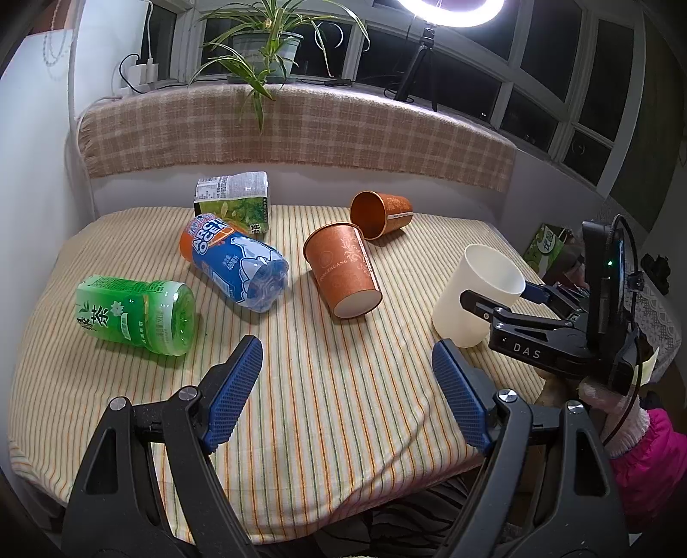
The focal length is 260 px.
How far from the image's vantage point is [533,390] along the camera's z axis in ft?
0.761

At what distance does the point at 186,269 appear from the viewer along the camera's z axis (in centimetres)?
27.6

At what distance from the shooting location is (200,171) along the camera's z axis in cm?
38.1

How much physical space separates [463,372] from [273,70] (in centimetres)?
40.6

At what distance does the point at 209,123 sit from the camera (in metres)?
0.330

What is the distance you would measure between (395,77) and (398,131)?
860 mm

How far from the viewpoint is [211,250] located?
235 mm

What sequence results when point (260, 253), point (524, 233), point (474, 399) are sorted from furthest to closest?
point (524, 233) → point (260, 253) → point (474, 399)

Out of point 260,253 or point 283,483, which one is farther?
point 260,253

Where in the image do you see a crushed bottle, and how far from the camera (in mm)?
(233, 199), 288 mm

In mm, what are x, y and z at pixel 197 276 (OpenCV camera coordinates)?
(-170, 5, 273)

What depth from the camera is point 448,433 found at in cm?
19.1

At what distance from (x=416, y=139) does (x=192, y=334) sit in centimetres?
46.2

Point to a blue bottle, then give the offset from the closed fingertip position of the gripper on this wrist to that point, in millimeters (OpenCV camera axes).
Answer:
[237,265], offset (-94, -40, 88)

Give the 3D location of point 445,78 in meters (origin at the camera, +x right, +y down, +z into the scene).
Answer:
(0.498, -0.964, 0.984)

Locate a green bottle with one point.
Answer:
[136, 313]

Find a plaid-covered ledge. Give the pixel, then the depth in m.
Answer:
(300, 132), 0.383 m

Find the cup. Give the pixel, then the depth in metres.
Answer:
(459, 315), 0.240 metres

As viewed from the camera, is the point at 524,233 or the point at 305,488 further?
the point at 524,233

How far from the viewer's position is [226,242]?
0.768ft

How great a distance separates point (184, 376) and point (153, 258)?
0.177 m

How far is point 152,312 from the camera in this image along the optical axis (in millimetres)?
164
